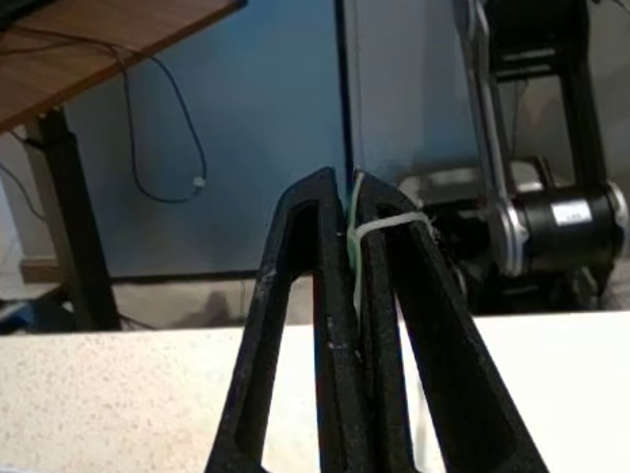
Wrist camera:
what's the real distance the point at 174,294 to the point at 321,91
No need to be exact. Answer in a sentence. The direct distance between the point at 174,294 and the point at 321,91 works out to 59 cm.
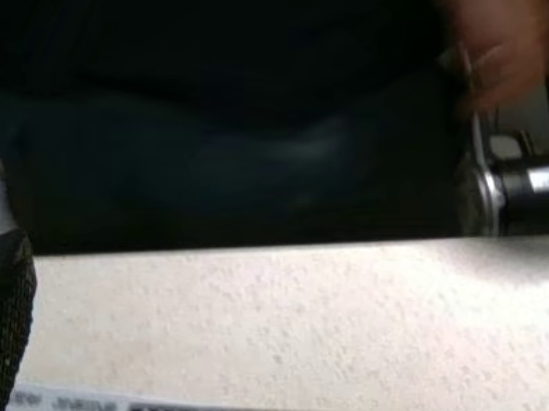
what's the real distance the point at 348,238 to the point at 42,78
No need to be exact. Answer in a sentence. The direct distance between the point at 348,238 and the point at 42,78 works out to 25 cm.
